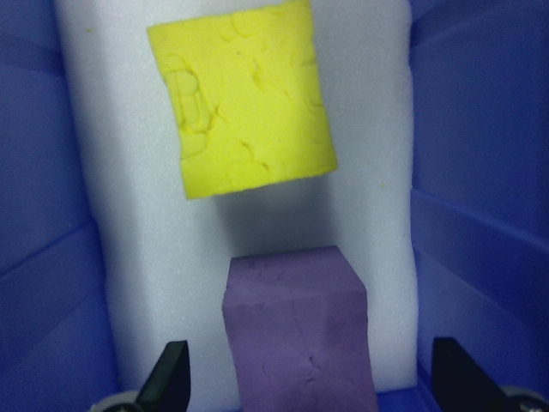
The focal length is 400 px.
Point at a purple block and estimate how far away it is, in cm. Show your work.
Location: (296, 330)
Opposite edges: (229, 342), (366, 328)
Size in the image = sqrt((366 - 229)**2 + (342 - 328)**2) = 138 px
Physical size ~ 5.6 cm
Depth = focal length * physical size / size in the image = 400 * 5.6 / 138 = 16.2 cm
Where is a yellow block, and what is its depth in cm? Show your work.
Location: (250, 106)
Opposite edges: (174, 112), (319, 85)
Size in the image = sqrt((319 - 174)**2 + (112 - 85)**2) = 147 px
Physical size ~ 5.3 cm
Depth = focal length * physical size / size in the image = 400 * 5.3 / 147 = 14.4 cm
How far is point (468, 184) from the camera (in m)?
0.16
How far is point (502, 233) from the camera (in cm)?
14.1
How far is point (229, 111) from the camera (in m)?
0.14
